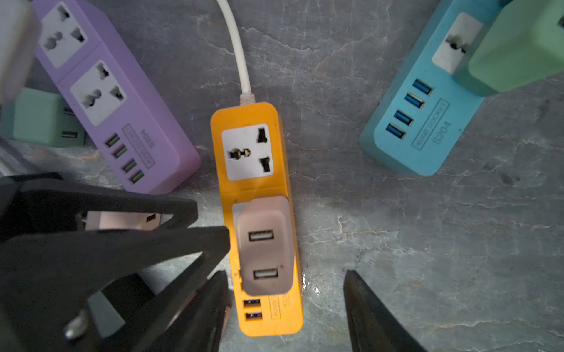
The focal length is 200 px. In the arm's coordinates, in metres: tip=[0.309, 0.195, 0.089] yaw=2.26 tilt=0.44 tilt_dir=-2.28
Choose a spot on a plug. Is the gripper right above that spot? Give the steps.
Plug: at (263, 224)
Spot straight below the gripper: (283, 279)
Offset right in the image ≈ -0.010 m
Offset up in the image ≈ 0.026 m
Image right, in the arm's axes = (cos(yaw), sin(yaw)) = (cos(2.26), sin(2.26)) = (-0.636, 0.772)
Image up, in the arm's axes = (-sin(yaw), cos(yaw)) = (-0.772, -0.636)
Move = offset right * image right + offset up * image up = -0.010 * (-0.636, 0.772) + 0.026 * (-0.772, -0.636) = (-0.014, -0.024) m
New position = tip + move = (0.309, 0.195) + (-0.014, -0.024) = (0.295, 0.171) m
Distance to move = sqrt((-0.014)^2 + (-0.024)^2) = 0.028 m
Lined up (within 0.02 m)? 0.028 >= 0.02, so no
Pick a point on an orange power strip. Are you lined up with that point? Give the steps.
Orange power strip: at (280, 309)
Spot straight below the gripper: (283, 279)
Offset right in the image ≈ -0.006 m
Offset up in the image ≈ -0.046 m
Image right, in the arm's axes = (cos(yaw), sin(yaw)) = (cos(2.26), sin(2.26)) = (-0.636, 0.772)
Image up, in the arm's axes = (-sin(yaw), cos(yaw)) = (-0.772, -0.636)
Move = offset right * image right + offset up * image up = -0.006 * (-0.636, 0.772) + (-0.046) * (-0.772, -0.636) = (0.039, 0.025) m
New position = tip + move = (0.309, 0.195) + (0.039, 0.025) = (0.348, 0.220) m
Distance to move = sqrt(0.039^2 + 0.025^2) = 0.046 m
Lined up (within 0.02 m)? 0.046 >= 0.02, so no
